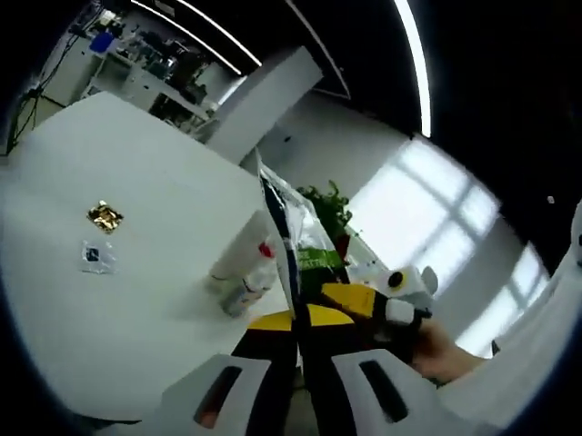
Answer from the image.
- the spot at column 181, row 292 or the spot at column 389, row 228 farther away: the spot at column 389, row 228
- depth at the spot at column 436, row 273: 1.829m
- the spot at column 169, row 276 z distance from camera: 0.268m
